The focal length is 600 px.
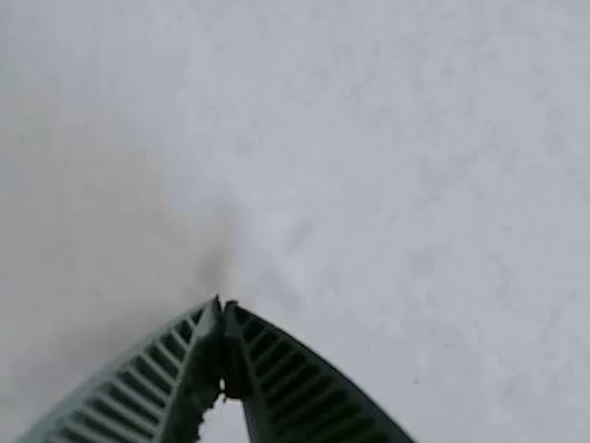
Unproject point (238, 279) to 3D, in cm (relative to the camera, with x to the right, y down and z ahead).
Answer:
(-1.3, 1.3, 13.9)

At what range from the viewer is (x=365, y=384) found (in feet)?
0.47

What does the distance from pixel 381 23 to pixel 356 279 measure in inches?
2.31

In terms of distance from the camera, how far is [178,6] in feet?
0.44

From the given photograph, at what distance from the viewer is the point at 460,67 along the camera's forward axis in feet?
0.46

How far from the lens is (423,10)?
140mm

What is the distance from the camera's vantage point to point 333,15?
138mm

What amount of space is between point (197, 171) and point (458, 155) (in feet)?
0.20

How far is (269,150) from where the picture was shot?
138 millimetres

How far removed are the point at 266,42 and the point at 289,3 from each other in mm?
10

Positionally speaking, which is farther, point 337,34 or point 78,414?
point 337,34

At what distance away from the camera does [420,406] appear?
14.3 centimetres

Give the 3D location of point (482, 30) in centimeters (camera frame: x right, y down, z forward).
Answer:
(4.3, -4.4, 14.1)

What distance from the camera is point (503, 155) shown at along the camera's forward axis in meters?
0.14

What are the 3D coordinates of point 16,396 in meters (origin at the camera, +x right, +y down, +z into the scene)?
(-0.064, 0.040, 0.136)

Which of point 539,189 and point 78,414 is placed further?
point 539,189

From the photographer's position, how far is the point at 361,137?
0.458ft

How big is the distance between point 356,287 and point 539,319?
0.141 feet

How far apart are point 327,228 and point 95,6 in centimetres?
7.3

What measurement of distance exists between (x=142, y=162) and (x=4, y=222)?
0.112 feet

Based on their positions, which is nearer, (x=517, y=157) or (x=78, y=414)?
(x=78, y=414)
